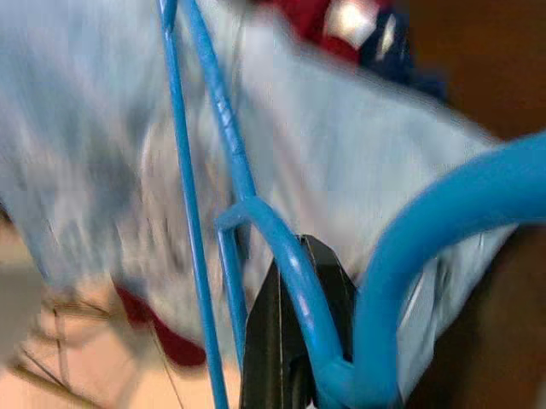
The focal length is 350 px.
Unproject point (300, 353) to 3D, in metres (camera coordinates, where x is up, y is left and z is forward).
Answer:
(-0.030, -0.005, 0.067)

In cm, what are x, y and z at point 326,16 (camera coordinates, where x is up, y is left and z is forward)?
(13.5, -3.9, 25.4)

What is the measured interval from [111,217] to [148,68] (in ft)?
0.256

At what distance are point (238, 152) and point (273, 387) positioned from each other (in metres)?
0.074

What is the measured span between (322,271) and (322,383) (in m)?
0.025

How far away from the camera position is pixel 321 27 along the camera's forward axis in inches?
9.99

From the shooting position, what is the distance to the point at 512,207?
0.158ft

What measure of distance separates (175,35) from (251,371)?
133mm

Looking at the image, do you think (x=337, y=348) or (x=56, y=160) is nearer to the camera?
(x=337, y=348)

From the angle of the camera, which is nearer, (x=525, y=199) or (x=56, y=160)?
(x=525, y=199)

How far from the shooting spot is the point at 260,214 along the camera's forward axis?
0.090m

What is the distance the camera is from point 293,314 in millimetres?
72

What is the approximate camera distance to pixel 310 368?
66 mm

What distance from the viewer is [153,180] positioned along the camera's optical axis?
0.164 meters

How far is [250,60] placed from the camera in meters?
0.149

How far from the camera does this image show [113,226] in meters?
0.180

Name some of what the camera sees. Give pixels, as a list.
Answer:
- blue wire [226,118]

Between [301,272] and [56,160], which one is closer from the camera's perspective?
[301,272]
